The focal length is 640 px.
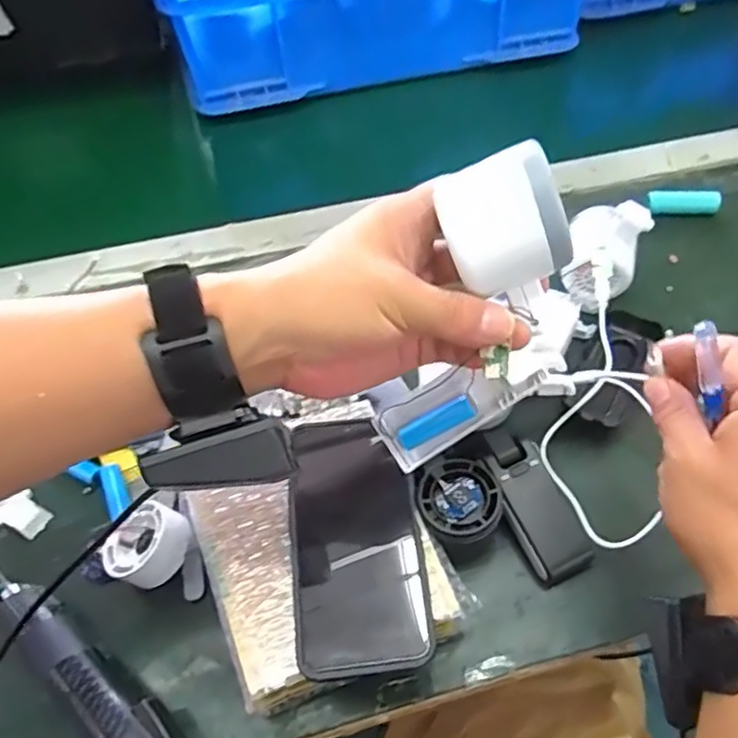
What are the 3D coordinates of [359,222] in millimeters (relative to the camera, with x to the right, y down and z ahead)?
(-1, -64, 330)

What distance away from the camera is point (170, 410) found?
0.317 m

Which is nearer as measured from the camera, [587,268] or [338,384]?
[338,384]

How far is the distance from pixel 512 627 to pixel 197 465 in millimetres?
232

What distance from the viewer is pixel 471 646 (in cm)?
39.3

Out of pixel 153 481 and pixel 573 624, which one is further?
pixel 573 624

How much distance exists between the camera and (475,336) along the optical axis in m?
0.316

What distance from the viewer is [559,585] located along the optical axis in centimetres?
41.8

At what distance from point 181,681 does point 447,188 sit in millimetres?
333

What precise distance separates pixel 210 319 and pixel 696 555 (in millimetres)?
258

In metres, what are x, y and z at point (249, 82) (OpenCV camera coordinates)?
(-0.105, -0.258, 0.704)

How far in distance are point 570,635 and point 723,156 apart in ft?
1.671

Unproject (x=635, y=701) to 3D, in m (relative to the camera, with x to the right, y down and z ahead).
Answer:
(0.301, 0.374, 0.627)

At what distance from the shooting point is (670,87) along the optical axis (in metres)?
0.824

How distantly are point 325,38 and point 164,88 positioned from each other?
207 mm

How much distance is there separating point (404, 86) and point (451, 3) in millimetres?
91

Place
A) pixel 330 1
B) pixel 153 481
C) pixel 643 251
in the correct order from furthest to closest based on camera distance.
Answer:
pixel 330 1 > pixel 643 251 > pixel 153 481

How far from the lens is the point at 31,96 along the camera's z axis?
2.546ft

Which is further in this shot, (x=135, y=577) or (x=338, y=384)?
(x=135, y=577)

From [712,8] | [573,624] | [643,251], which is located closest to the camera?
[573,624]

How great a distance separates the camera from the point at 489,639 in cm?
39.4

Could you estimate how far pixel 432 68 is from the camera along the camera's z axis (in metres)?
0.742

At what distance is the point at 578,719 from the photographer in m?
0.604
